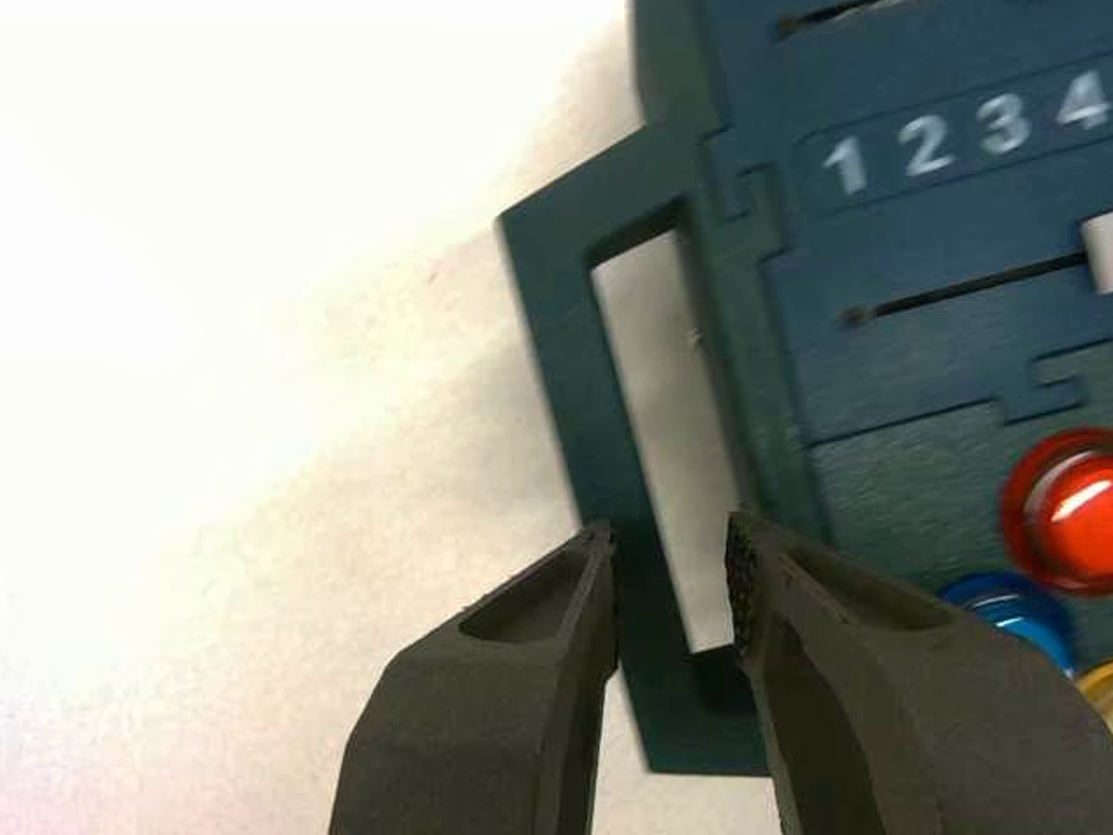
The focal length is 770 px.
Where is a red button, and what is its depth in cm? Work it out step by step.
Pixel: (1087, 493)
Opposite edges: (1089, 429), (1089, 593)
Apparent span = 593 - 429 = 164 px
Real span: about 3.1 cm
Depth = focal length * real span / apparent span = 770 * 3.1 / 164 = 14.6 cm
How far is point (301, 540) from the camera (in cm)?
24.5
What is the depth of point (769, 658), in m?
0.121
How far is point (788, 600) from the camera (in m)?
0.106
